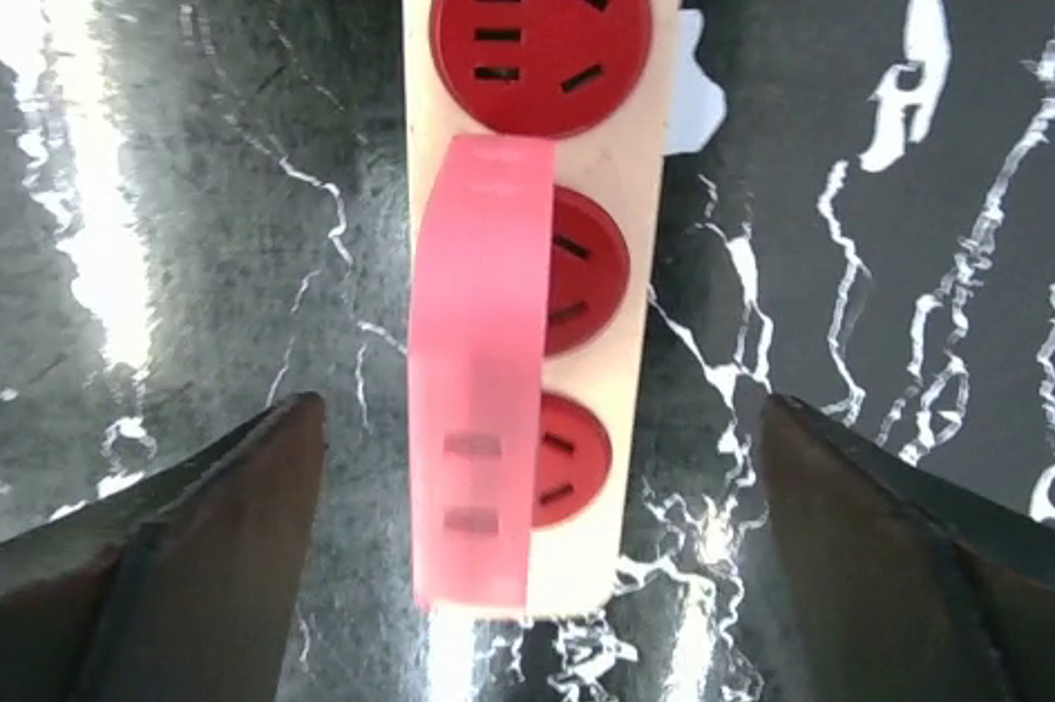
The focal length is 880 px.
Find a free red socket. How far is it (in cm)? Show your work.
Pixel: (544, 23)
Opposite edges: (432, 16), (651, 34)
Size in pixels = sqrt((651 - 432)**2 + (34 - 16)**2) = 220 px
Actual size ~ 3.6 cm
Depth = focal length * actual size / size in pixels = 880 * 3.6 / 220 = 14.4 cm
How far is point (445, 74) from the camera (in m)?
0.144
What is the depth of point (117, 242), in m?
0.187
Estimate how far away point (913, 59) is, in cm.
18.1
